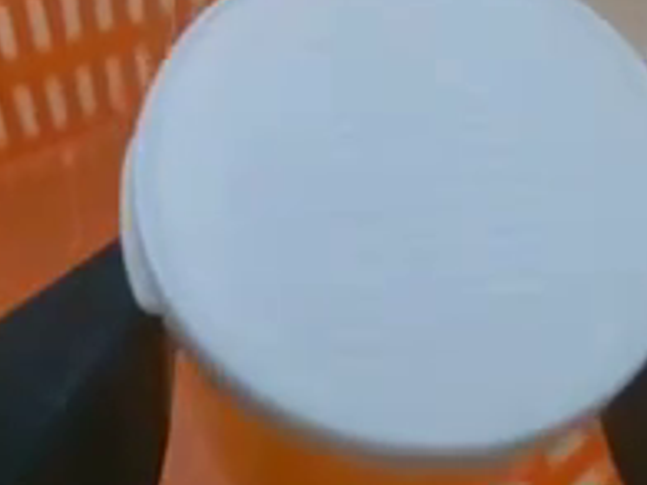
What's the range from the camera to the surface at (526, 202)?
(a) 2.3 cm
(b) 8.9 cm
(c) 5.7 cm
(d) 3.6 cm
b
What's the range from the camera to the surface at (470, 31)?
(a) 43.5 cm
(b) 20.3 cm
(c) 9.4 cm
c
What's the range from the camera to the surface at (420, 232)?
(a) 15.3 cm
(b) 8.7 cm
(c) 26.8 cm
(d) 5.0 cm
b
